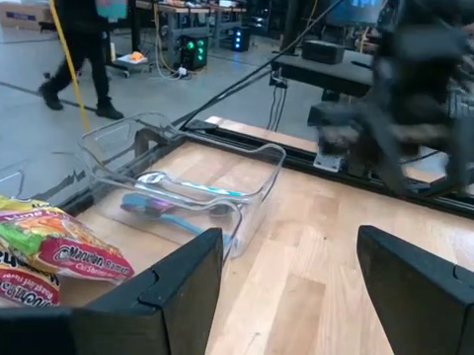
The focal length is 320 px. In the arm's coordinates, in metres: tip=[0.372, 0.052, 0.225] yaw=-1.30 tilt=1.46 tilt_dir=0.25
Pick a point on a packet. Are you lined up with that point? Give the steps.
Packet: pixel (48, 238)
Where the gripper would land if lowered vertically: below the picture
Offset right in the picture ≈ -0.165 m
Offset up in the picture ≈ 0.120 m
Picture right, in the arm's axes = (cos(yaw), sin(yaw)) = (cos(-1.30), sin(-1.30)) = (0.267, -0.964)
Picture up, in the arm's axes = (-sin(yaw), cos(yaw)) = (0.964, 0.267)
Move = offset right × picture right + offset up × picture up = -0.165 × (0.267, -0.964) + 0.120 × (0.964, 0.267) = (0.072, 0.191) m
New position = tip + move = (0.372, 0.052) + (0.072, 0.191) = (0.444, 0.243) m
Length of the move = √(0.072² + 0.191²) = 0.204 m
Lined up (within 0.02 m)? 0.204 ≥ 0.02, so no
